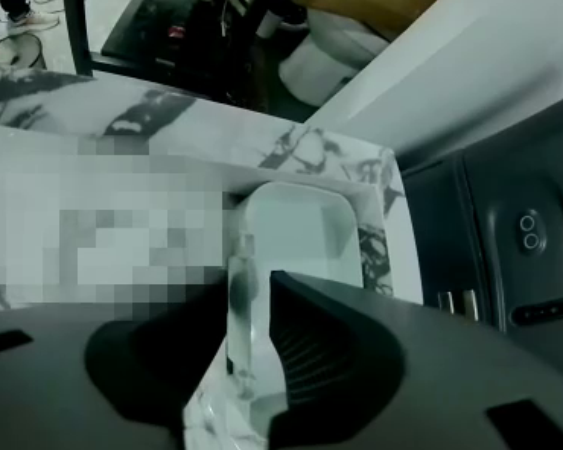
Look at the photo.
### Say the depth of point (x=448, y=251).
36.4 cm

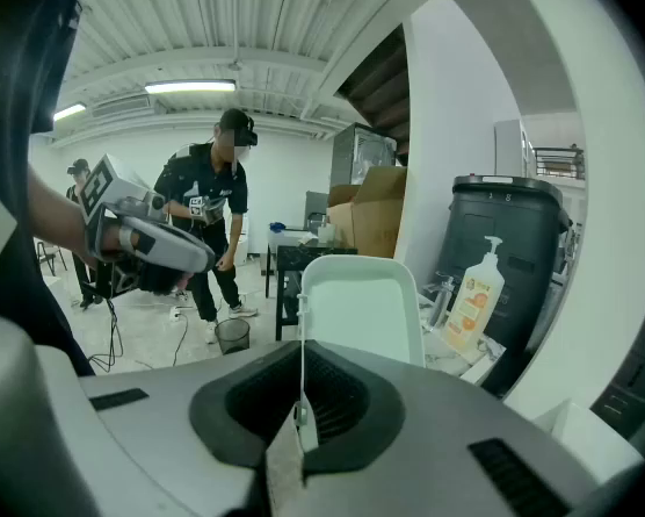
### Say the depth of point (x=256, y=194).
308.7 cm

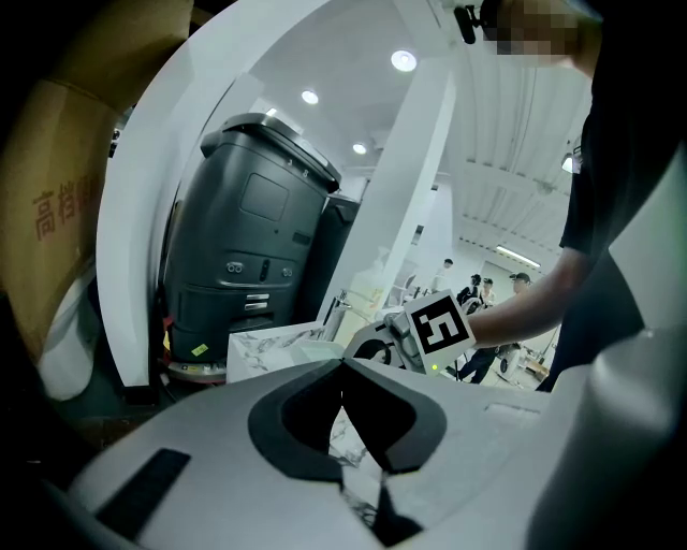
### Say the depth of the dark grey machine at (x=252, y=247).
51.4 cm

